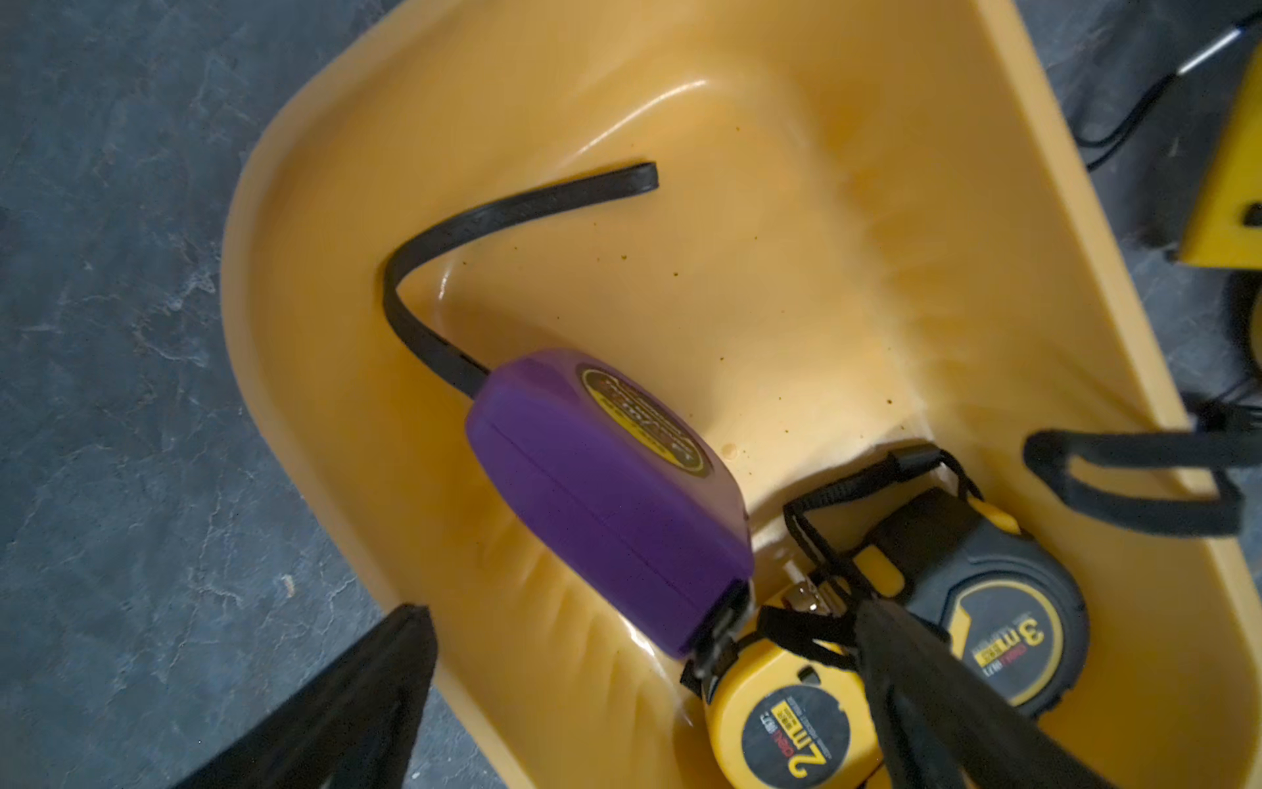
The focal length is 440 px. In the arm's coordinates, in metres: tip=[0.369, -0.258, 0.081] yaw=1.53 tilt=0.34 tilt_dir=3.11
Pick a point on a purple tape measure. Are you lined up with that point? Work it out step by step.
Purple tape measure: at (608, 506)
Going straight down, the gripper lands at: (634, 508)
Offset right in the image: about -0.005 m
Offset up in the image: about 0.028 m
Image right, in the arm's axes = (cos(yaw), sin(yaw)) = (cos(1.53), sin(1.53)) = (0.041, 0.999)
Image up, in the arm's axes = (-sin(yaw), cos(yaw)) = (-0.999, 0.041)
Move = offset right * image right + offset up * image up = -0.005 * (0.041, 0.999) + 0.028 * (-0.999, 0.041) = (-0.028, -0.004) m
Target = tip + move = (0.369, -0.258) + (-0.028, -0.004) = (0.341, -0.262) m
Length of the move = sqrt((-0.028)^2 + (-0.004)^2) = 0.028 m
Lined up (within 0.02 m)? 0.028 >= 0.02, so no
